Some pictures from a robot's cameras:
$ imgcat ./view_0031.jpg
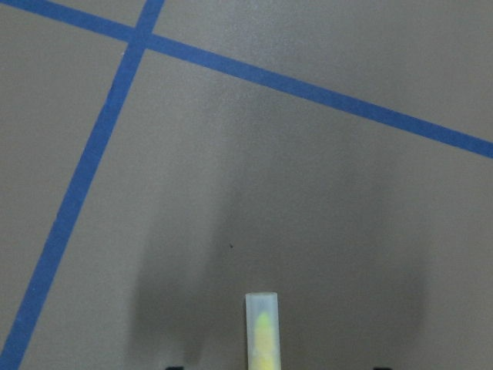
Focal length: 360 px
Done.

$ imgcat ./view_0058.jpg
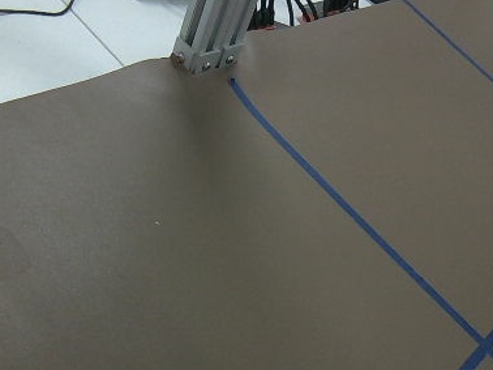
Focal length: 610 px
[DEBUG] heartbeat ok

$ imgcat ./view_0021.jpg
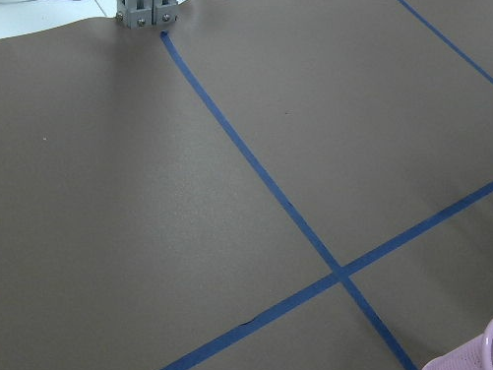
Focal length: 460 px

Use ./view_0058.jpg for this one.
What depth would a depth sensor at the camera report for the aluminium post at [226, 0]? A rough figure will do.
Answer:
I'd estimate 56 centimetres.
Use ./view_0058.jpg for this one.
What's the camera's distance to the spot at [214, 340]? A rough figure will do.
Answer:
Close to 43 centimetres.
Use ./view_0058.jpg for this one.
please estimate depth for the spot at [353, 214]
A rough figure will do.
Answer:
Approximately 56 centimetres.
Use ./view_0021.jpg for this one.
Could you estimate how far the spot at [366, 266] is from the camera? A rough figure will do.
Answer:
The camera is 42 centimetres from the spot at [366, 266].
